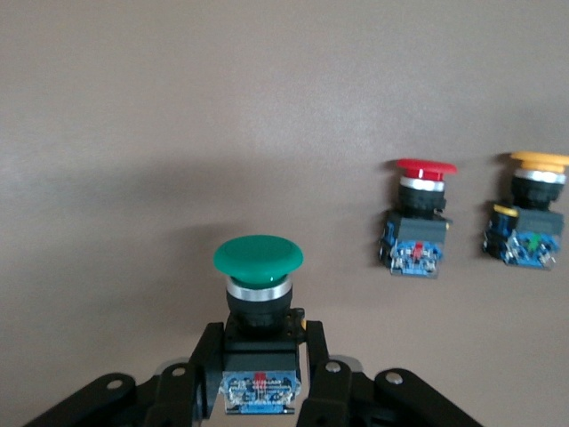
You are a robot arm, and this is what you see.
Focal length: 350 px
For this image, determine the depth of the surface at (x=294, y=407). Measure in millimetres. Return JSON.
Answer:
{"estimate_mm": 153}
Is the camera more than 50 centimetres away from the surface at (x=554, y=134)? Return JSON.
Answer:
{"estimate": false}
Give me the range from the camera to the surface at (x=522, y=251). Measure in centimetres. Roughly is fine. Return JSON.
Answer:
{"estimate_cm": 23}
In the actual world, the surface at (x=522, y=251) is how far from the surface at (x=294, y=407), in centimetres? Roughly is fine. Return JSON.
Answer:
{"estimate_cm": 18}
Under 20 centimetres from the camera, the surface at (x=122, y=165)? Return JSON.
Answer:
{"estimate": false}
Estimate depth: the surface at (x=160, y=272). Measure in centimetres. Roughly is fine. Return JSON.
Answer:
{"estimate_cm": 25}
